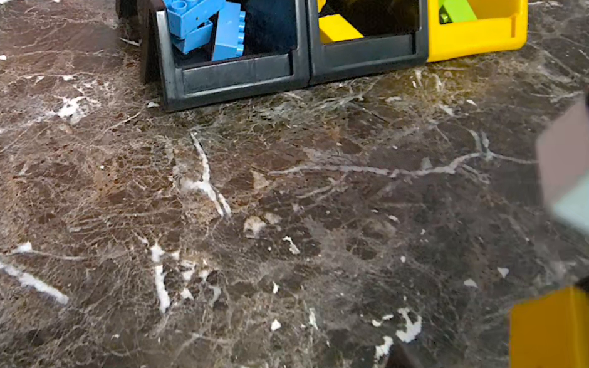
How far into the scene is the small yellow brick located at column 578, row 349, counting from the camera? Reply in plain English. I'd say 20.7 centimetres.
Could you estimate how far the spot at pixel column 488, row 125 is from the camera? Reply in plain English. Maybe 42.4 centimetres.
Is the spot at pixel column 152, row 346 less than 49 centimetres out from the lens? Yes
Is the spot at pixel column 5, row 340 more distant from the camera than 28 centimetres? No
Tell me which of the spot at pixel column 31, row 326 and the spot at pixel column 475, row 75 sits nearer to the lens. Reply in plain English. The spot at pixel column 31, row 326 is nearer the lens.
Which is the more distant of the spot at pixel column 325, row 262 and the spot at pixel column 500, row 249? Reply in plain English. The spot at pixel column 500, row 249 sits farther back.
